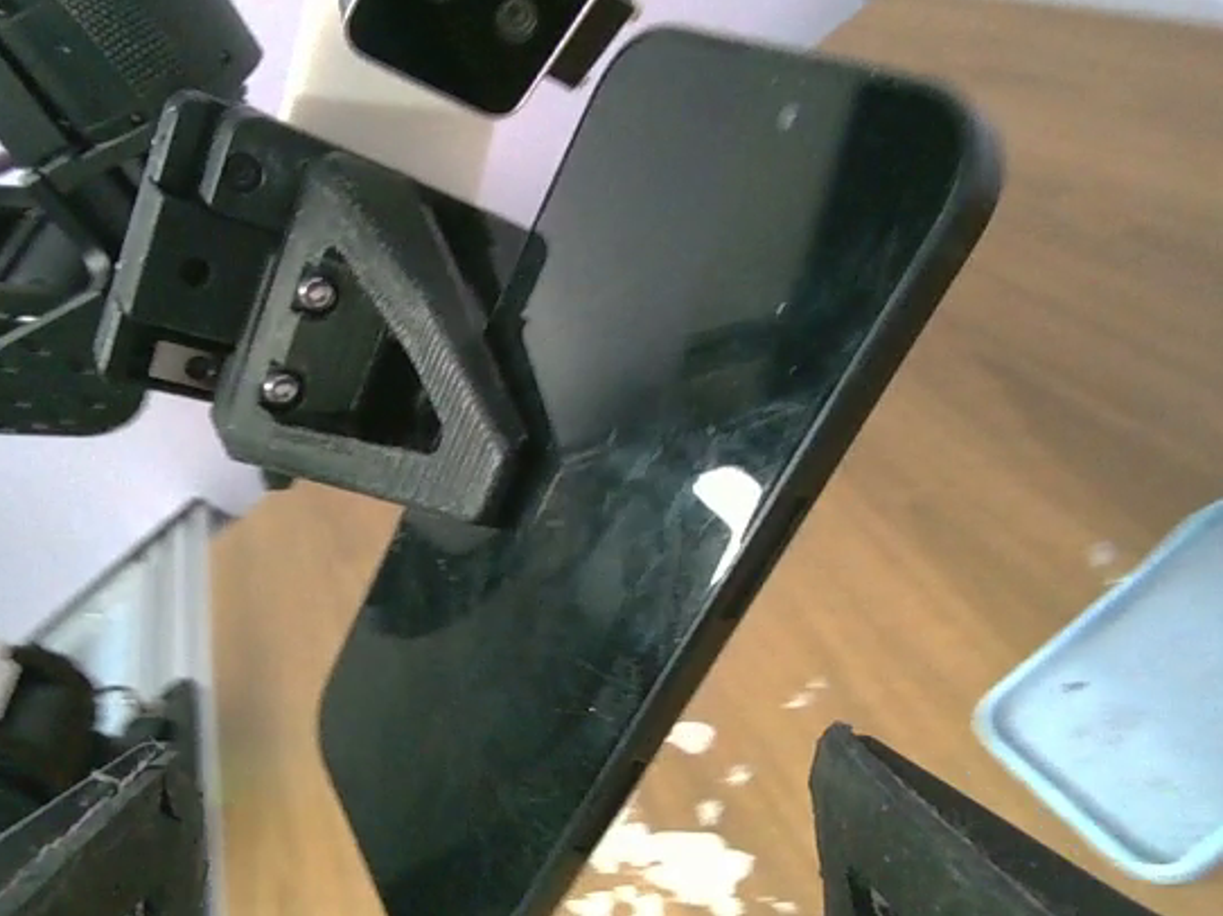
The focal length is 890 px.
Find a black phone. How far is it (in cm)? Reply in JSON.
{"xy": [763, 213], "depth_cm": 10.9}
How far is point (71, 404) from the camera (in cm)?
28.0
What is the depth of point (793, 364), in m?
0.103
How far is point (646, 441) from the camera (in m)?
0.120
